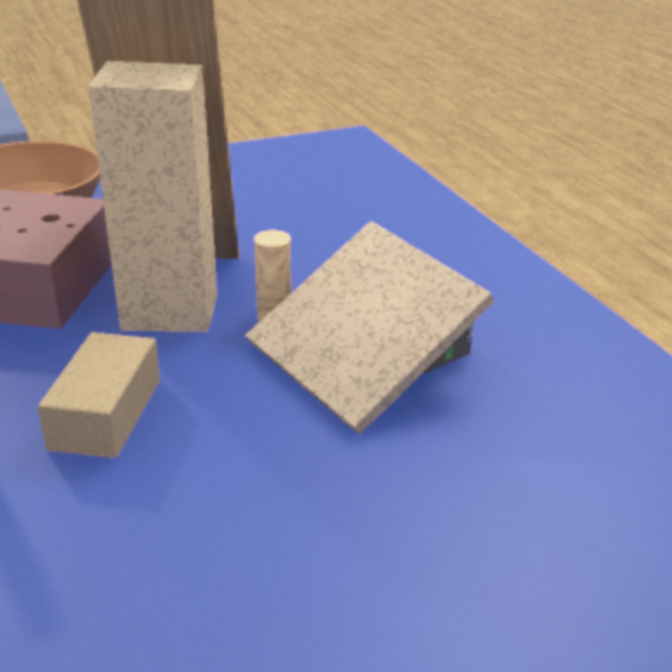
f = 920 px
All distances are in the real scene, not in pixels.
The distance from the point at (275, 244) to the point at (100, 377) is 13 cm.
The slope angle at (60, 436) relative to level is 90 degrees.
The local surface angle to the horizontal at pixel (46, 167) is 60 degrees.
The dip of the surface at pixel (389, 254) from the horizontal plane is 29 degrees.
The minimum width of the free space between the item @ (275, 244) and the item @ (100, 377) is 8 cm.
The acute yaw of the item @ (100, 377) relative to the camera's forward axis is 9 degrees.
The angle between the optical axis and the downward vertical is 57 degrees.
